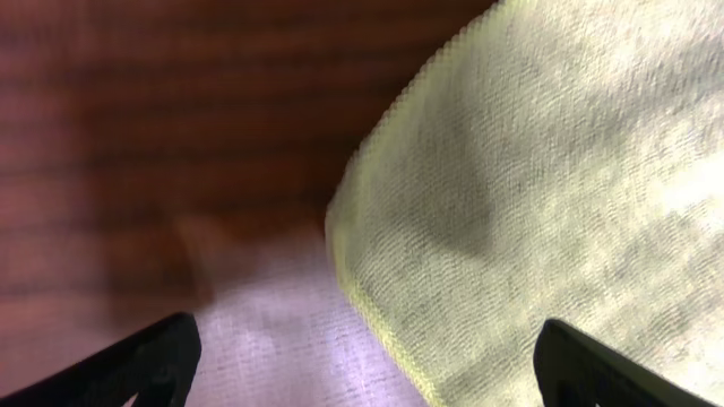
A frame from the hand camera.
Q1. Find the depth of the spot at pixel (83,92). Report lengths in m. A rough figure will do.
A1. Along the camera's viewing axis, the spot at pixel (83,92) is 0.09 m out.

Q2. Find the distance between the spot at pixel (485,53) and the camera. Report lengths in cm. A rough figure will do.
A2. In camera coordinates, the spot at pixel (485,53) has a depth of 11 cm.

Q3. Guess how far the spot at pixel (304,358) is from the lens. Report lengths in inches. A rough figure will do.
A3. The spot at pixel (304,358) is at a depth of 5 in.

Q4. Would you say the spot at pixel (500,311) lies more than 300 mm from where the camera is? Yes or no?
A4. no

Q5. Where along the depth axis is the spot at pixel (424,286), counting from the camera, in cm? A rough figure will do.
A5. The spot at pixel (424,286) has a depth from the camera of 12 cm.

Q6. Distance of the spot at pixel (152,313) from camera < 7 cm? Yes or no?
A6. no

